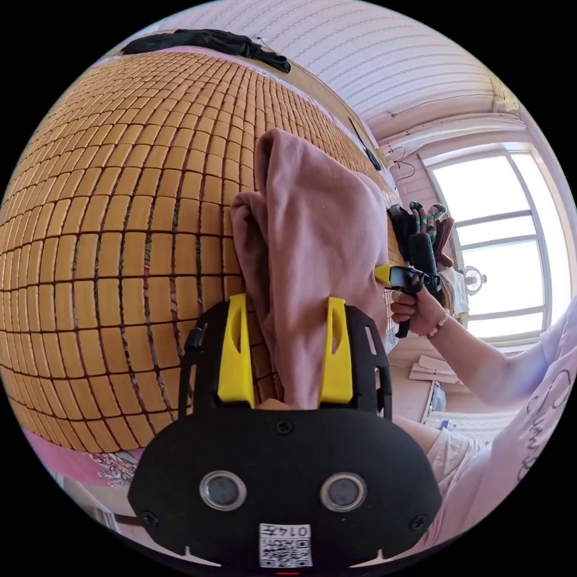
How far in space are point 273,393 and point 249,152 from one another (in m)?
0.304

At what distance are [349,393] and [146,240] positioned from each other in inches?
6.77

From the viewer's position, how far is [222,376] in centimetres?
6.6

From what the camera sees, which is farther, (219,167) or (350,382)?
(219,167)

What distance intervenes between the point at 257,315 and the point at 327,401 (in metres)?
0.113

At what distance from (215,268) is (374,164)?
3.287 ft

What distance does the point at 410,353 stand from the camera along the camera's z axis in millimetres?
1465

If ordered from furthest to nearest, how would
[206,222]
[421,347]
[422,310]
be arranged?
[421,347]
[422,310]
[206,222]

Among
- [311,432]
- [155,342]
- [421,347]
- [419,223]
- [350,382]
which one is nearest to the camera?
[311,432]

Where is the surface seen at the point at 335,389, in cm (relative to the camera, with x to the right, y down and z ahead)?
(1.9, 4.0, 6.3)

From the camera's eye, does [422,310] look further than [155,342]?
Yes

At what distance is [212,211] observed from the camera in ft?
0.471

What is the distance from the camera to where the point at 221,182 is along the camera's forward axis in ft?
0.494

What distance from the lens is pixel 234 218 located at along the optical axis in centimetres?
14.6

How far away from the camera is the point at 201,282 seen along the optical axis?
0.132 metres

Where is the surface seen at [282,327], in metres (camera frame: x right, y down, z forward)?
(-0.007, 0.023, 0.119)

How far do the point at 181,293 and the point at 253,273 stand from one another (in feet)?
0.215

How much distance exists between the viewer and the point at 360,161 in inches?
20.60

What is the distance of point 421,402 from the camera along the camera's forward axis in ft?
3.177

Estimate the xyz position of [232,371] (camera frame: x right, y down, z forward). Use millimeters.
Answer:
(-26, 35, 69)

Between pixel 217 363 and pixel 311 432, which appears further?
pixel 217 363

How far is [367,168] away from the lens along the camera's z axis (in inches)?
22.20
